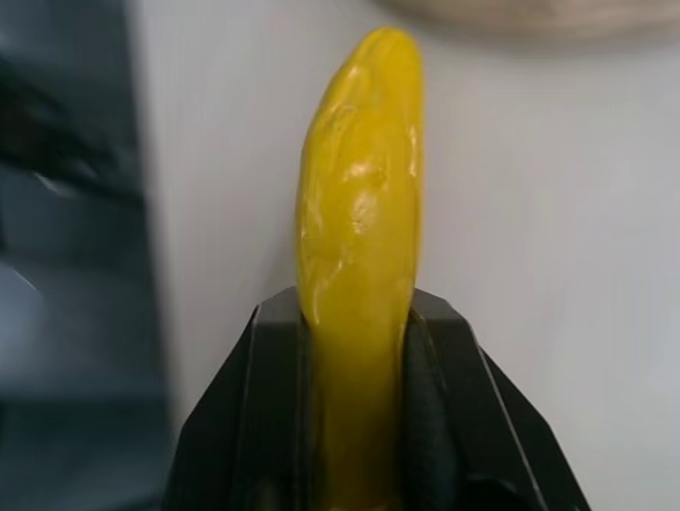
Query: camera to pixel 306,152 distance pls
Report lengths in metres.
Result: 0.082 metres.
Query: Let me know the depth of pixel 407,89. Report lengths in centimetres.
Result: 8.6 centimetres.
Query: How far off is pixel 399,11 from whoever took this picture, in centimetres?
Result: 18.6 centimetres.
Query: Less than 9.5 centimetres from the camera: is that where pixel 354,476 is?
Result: Yep.
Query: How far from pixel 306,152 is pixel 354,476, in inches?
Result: 1.9 inches.
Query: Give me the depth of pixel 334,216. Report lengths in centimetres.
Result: 7.5 centimetres.
